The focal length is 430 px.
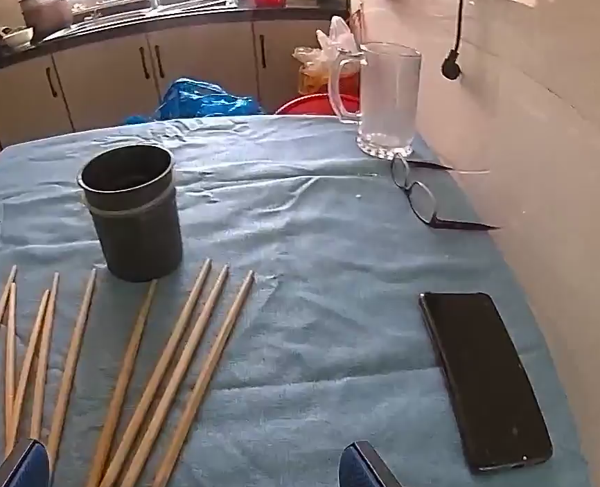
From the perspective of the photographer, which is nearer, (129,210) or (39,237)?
(129,210)

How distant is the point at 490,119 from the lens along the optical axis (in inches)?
25.10

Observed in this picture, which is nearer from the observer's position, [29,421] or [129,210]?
[29,421]

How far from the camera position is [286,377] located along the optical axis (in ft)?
0.958

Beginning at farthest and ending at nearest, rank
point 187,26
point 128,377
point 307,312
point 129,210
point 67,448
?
point 187,26
point 307,312
point 129,210
point 128,377
point 67,448

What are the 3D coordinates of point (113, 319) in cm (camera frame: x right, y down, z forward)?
(-15.3, 6.1, 32.3)

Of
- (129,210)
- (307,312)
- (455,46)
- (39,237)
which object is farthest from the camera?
(455,46)

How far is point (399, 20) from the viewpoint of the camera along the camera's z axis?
94.5 cm

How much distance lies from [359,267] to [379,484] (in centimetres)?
30.7

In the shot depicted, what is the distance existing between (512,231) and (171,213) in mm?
510

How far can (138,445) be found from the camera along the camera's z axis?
23.7cm

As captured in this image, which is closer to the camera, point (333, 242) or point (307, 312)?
point (307, 312)

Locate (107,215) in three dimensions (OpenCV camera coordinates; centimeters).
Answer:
(-14.8, -2.6, 30.9)

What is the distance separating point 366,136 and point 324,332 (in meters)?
0.345

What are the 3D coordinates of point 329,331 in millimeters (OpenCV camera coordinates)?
(24, 68, 329)

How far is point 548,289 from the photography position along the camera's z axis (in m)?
0.515

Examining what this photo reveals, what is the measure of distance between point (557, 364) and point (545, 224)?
182 millimetres

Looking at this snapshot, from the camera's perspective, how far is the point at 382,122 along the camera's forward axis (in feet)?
1.828

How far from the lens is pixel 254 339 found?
31.8 cm

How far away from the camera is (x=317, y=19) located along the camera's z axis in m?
1.370

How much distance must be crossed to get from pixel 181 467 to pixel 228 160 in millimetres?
401

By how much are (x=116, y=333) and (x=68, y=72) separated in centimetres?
142.6

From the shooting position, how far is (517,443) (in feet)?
0.819
